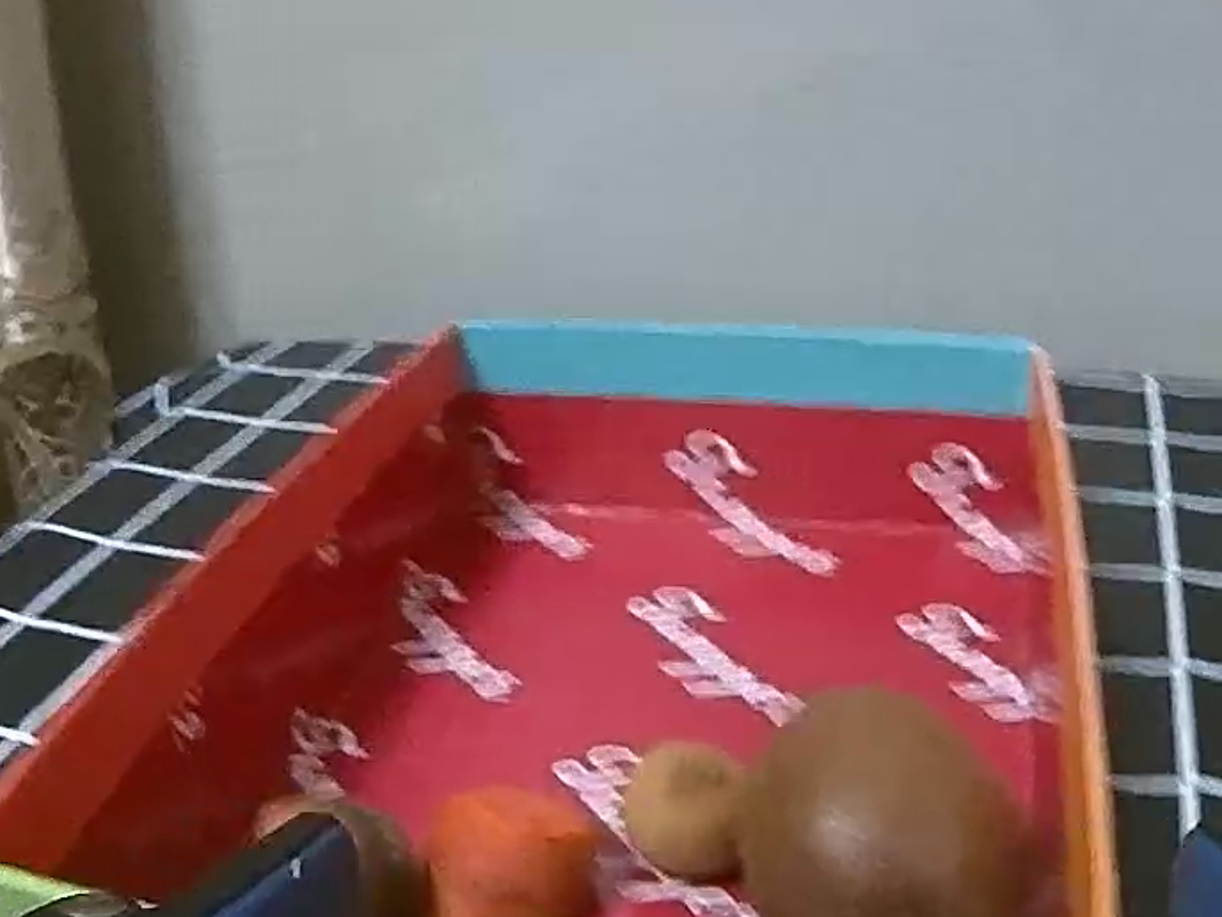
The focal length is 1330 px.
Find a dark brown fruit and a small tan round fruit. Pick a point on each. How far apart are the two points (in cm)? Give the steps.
Dark brown fruit: pixel (894, 868), depth ≈ 19.9 cm
Small tan round fruit: pixel (686, 788), depth ≈ 24.3 cm
Difference across the image ≈ 3.5 cm
Depth difference = 24.3 - 19.9 = 4.4 cm
Total distance = sqrt(difference across the image^2 + depth difference^2) = sqrt(3.5^2 + 4.4^2) = 5.6 cm
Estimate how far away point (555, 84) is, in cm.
52.5
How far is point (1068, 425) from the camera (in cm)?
44.6
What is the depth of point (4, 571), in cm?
36.4
